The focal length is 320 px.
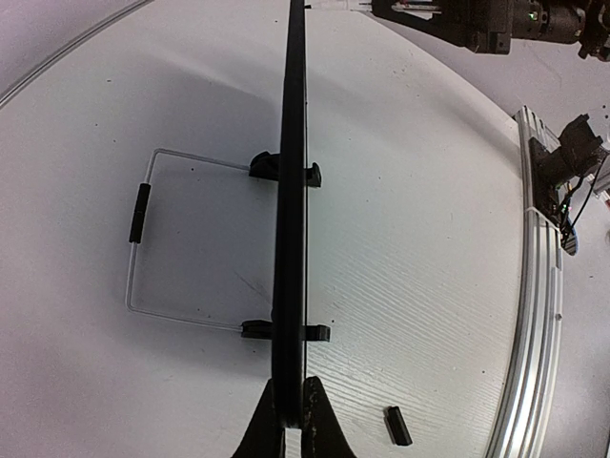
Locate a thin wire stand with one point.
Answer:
(134, 243)

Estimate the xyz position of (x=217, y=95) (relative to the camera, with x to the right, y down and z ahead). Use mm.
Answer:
(-93, -150, 357)

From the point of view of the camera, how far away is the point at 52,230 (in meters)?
0.241

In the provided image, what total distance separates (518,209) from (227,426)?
0.505m

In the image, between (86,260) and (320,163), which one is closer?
(86,260)

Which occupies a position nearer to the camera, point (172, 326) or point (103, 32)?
point (172, 326)

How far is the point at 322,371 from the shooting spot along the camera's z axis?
26.2cm

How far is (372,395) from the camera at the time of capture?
26.3 cm

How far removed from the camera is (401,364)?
284mm

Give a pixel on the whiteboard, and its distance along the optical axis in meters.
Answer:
(290,192), 0.071 meters

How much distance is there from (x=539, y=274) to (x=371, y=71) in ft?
1.335

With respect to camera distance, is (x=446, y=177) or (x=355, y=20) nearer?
(x=446, y=177)

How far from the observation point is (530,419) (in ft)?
0.925

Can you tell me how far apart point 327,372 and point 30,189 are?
334 millimetres

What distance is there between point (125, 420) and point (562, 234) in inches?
26.47

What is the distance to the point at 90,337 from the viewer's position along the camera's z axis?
0.217 metres

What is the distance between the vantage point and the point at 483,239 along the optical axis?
15.24 inches

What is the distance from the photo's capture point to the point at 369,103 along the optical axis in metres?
0.428

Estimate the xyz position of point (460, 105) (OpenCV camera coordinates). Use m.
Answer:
(0.299, -0.214, 0.514)

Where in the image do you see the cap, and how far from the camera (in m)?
(397,426), 0.249 m
